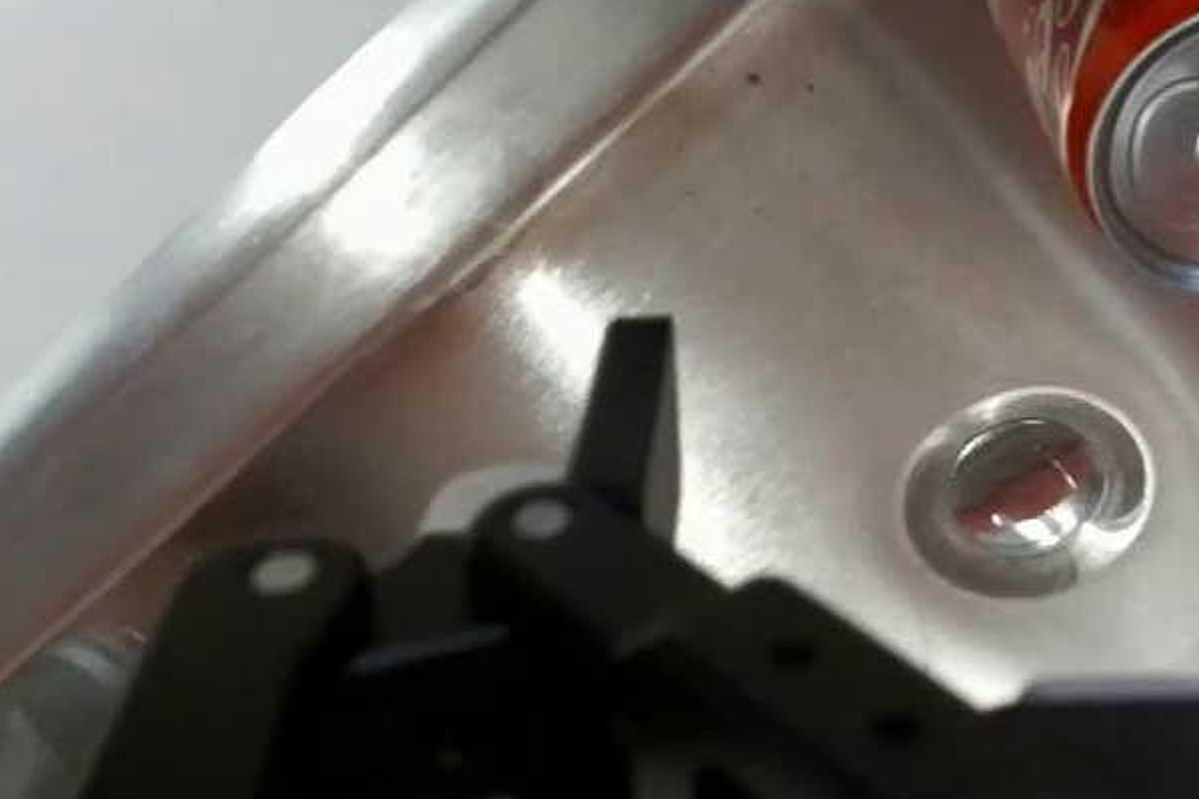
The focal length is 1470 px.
**Question:** If you pull the round drain toward the centre of the photo, on which side of it are you, right or left?
**Answer:** left

**Question:** If this photo were printed and then turned round through a half circle, which side would the round drain be on, right or left?
**Answer:** left

